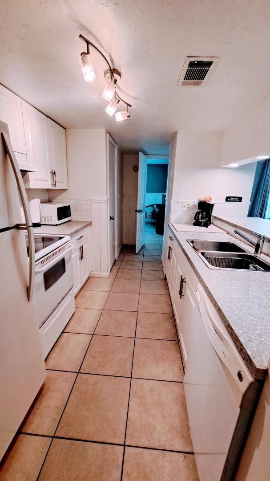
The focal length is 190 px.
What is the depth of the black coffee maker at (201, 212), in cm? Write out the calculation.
Opposite edges: (205, 201), (201, 226)
Real span ≈ 33.6 cm
Span in the image = √((205 - 201)² + (226 - 201)²) = 25 px
Depth = focal length · real span / span in the image = 190 · 33.6 / 25 = 255.4 cm
